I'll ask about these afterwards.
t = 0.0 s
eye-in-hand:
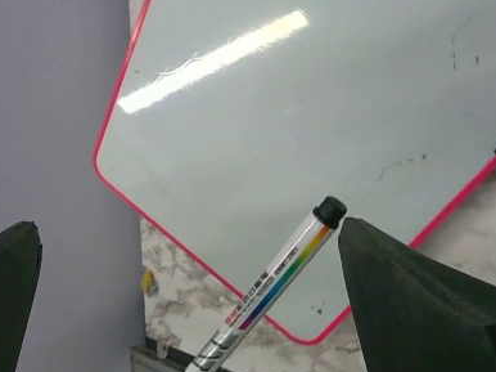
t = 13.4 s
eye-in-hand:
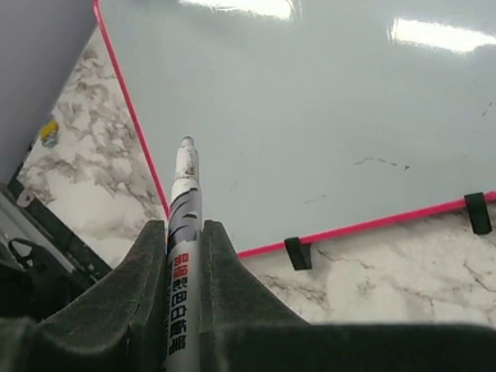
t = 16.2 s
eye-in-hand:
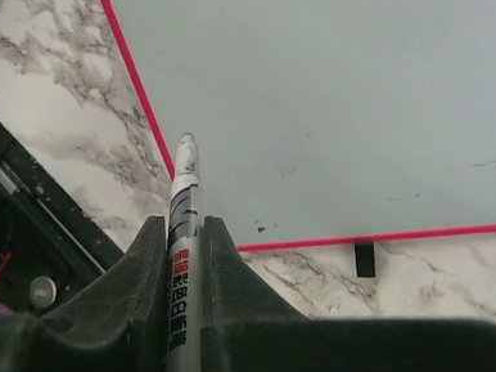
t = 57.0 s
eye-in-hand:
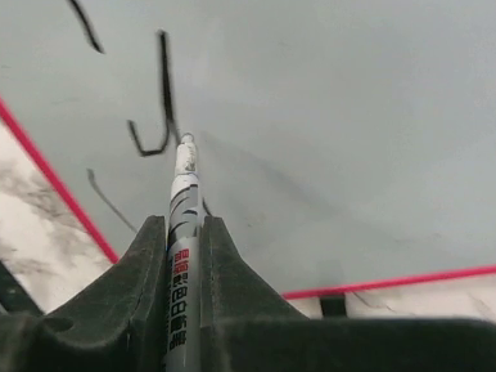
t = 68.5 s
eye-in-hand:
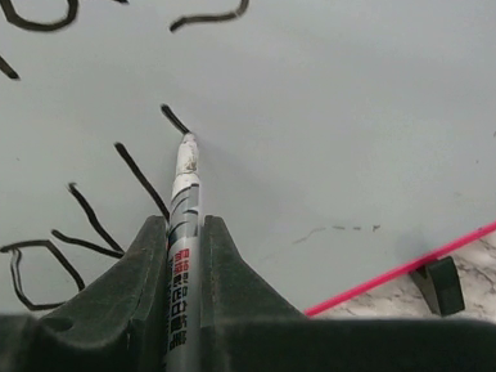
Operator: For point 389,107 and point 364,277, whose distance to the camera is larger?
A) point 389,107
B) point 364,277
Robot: B)
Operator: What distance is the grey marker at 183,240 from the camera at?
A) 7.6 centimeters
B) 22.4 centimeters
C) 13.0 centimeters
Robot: C)
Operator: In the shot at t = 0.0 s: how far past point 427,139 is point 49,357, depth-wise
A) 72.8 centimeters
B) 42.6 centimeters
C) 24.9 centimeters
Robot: B)
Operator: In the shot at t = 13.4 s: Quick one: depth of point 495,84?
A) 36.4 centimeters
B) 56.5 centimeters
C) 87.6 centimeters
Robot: A)
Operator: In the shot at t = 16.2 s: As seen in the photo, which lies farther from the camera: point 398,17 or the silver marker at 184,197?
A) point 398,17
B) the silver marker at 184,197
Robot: A)
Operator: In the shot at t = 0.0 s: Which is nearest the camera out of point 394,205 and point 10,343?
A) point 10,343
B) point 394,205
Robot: A)
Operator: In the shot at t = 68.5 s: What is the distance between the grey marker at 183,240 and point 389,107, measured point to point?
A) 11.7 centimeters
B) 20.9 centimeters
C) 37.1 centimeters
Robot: A)
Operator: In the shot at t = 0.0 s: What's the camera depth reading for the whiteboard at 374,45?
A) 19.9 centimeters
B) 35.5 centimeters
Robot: B)
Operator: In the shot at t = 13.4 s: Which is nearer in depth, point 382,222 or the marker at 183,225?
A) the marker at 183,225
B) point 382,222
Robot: A)
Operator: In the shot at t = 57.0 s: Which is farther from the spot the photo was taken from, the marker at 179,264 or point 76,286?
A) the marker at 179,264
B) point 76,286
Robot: B)
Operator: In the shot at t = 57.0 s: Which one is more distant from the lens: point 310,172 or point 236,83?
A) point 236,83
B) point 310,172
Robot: B)
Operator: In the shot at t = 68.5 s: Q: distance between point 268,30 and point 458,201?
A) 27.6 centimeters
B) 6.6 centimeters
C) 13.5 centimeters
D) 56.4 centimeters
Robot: C)
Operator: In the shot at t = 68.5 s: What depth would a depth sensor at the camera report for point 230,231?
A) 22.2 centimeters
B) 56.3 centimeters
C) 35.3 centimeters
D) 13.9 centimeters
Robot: A)
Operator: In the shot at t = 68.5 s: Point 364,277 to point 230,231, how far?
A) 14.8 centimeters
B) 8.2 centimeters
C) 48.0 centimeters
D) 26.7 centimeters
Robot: B)
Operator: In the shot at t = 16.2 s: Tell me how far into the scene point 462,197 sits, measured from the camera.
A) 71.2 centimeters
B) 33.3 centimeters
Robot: B)
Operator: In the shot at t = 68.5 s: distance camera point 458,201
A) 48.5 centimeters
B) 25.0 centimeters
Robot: B)
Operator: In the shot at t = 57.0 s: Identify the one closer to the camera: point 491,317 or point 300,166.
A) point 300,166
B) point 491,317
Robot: A)
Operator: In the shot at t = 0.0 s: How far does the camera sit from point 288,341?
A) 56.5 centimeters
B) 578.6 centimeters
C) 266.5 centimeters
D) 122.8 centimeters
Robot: A)
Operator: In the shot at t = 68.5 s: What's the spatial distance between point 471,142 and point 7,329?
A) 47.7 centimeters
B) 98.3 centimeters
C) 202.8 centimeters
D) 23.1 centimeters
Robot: D)
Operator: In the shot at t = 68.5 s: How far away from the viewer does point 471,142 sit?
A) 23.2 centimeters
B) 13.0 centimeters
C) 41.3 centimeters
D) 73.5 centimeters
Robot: A)
